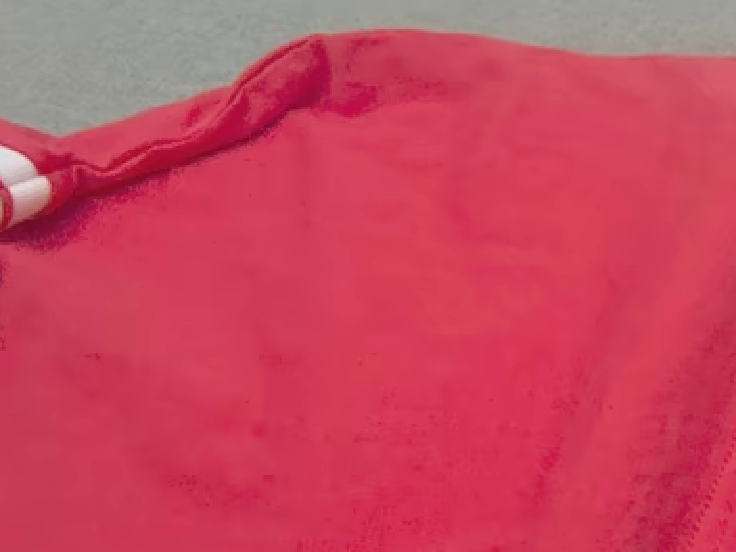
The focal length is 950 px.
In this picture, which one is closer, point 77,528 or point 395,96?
point 77,528

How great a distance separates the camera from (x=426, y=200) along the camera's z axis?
0.27m

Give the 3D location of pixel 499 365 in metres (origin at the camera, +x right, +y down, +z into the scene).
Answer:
(0.028, 0.019, 0.221)

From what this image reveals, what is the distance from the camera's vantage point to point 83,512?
22.8 centimetres

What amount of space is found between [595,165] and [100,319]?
0.13 m

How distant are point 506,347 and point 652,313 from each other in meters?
0.04

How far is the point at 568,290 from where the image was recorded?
23.0 centimetres

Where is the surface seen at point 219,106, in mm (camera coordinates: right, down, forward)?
(-40, -47, 318)

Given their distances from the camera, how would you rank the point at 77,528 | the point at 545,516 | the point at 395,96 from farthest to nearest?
the point at 395,96 → the point at 77,528 → the point at 545,516

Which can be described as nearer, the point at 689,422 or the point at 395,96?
the point at 689,422

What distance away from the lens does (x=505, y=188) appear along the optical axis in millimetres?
262

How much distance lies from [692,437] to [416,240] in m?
0.10

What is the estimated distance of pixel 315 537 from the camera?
20.2 cm

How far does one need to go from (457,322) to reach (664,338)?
5.2 centimetres

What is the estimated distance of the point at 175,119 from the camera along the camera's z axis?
12.76 inches

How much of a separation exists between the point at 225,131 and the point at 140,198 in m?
0.03

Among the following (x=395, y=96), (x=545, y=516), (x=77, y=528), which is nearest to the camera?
(x=545, y=516)

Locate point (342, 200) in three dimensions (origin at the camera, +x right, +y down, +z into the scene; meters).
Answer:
(-0.006, -0.019, 0.280)

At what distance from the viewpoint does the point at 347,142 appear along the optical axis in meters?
0.30

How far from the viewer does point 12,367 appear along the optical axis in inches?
10.66

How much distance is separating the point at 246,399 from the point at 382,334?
3.4 centimetres

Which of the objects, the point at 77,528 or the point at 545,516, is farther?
the point at 77,528

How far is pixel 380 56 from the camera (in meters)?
0.31
